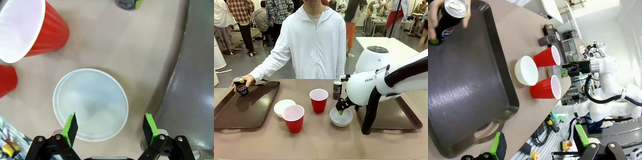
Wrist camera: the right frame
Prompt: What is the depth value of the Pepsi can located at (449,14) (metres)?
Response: 0.15 metres

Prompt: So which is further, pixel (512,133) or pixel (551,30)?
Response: pixel (551,30)

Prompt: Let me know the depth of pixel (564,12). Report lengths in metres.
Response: 3.52 metres

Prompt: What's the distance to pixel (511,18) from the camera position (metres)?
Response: 0.51 metres

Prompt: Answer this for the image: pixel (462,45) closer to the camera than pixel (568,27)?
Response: yes

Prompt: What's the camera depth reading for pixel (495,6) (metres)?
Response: 0.44 metres

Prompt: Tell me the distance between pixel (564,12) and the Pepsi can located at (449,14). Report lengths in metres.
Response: 4.03 metres

